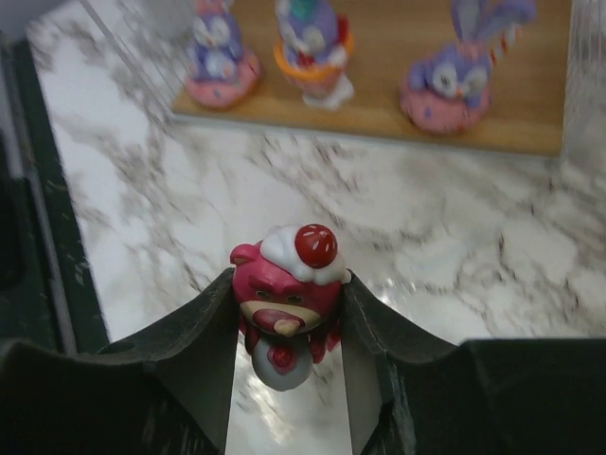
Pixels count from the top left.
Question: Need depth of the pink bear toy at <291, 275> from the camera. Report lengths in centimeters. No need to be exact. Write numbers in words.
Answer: twelve centimetres

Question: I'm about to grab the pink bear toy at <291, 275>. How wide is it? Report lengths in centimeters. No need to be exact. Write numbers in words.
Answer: three centimetres

